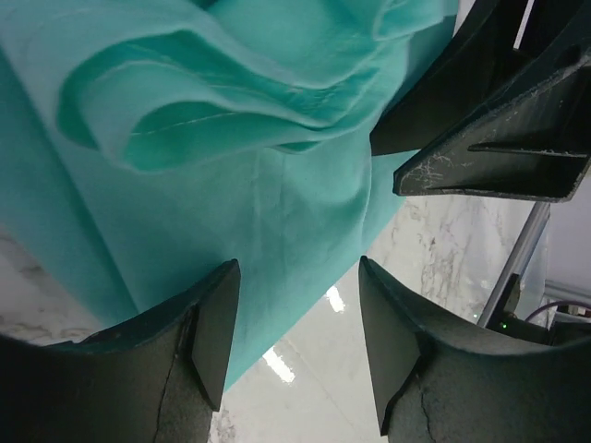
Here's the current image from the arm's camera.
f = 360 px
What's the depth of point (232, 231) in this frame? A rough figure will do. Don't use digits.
one hundred fifty-one millimetres

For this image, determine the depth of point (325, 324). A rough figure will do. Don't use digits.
two hundred thirty-two millimetres

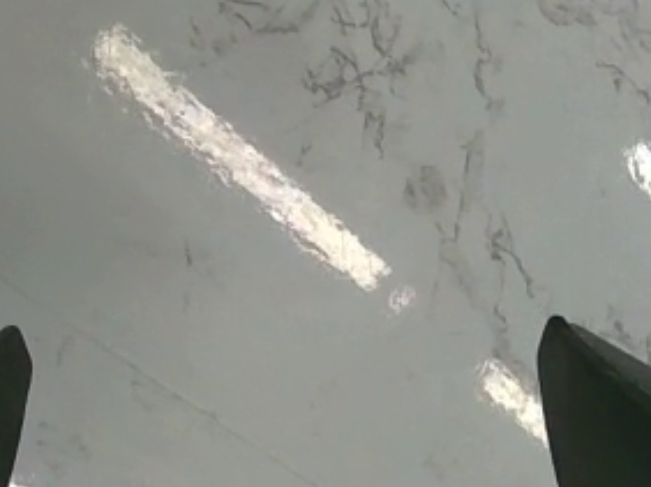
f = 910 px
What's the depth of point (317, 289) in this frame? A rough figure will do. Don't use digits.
two hundred thirty-three millimetres

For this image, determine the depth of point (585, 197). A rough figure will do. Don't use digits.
two hundred seventy millimetres

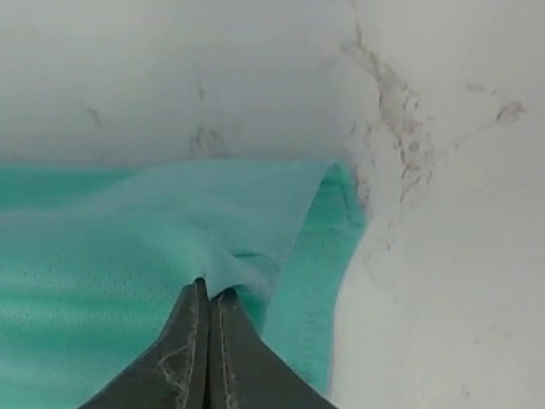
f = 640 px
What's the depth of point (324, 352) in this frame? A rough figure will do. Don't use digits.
two hundred eighty-six millimetres

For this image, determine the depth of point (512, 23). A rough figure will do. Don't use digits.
two hundred eighty-four millimetres

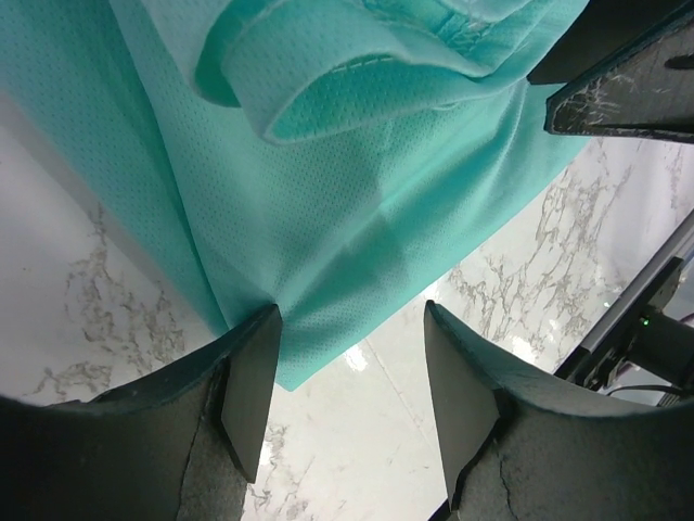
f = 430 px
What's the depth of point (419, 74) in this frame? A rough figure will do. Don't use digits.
one hundred ten millimetres

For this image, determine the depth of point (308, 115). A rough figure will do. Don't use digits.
one hundred millimetres

